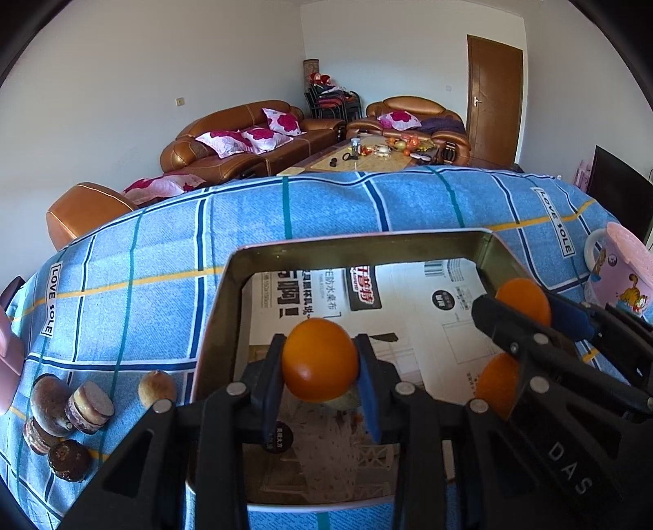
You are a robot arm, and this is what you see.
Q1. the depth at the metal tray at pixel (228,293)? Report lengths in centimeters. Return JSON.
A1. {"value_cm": 14.9}

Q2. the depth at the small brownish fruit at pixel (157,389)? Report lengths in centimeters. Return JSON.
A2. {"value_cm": 11.8}

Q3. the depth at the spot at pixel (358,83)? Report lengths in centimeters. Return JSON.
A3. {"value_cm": 303.2}

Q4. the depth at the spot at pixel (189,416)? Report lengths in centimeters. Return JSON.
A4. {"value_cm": 6.5}

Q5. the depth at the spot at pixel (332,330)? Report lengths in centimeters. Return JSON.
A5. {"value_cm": 10.4}

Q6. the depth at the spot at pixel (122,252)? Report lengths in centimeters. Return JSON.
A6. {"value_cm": 19.0}

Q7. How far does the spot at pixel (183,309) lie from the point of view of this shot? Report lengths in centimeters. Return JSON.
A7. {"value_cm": 18.1}

